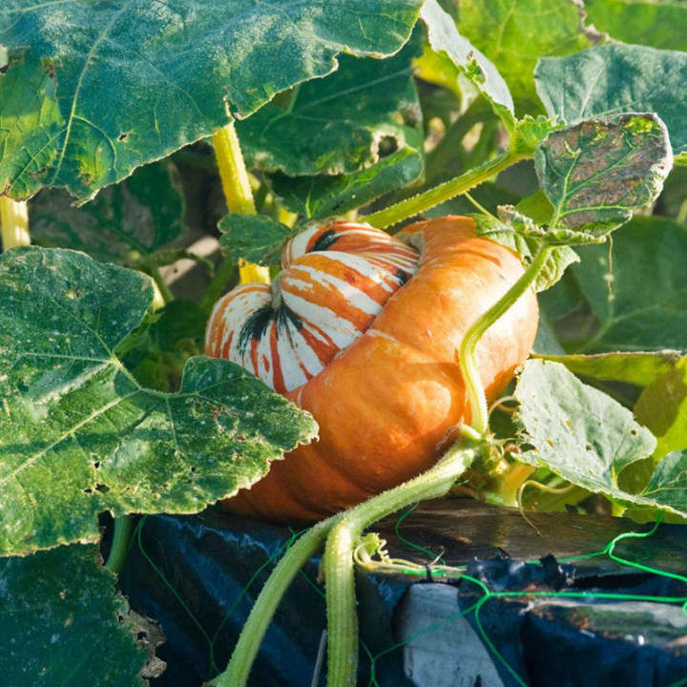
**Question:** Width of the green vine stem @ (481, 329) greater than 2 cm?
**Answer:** Nope.

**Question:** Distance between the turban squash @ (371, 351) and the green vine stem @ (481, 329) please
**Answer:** 7.0 cm.

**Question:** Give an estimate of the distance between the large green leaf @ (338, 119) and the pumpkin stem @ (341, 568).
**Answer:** 49.2 cm.

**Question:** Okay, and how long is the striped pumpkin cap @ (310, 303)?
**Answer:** 14.2 cm.

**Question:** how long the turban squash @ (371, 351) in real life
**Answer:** 23.5 cm.

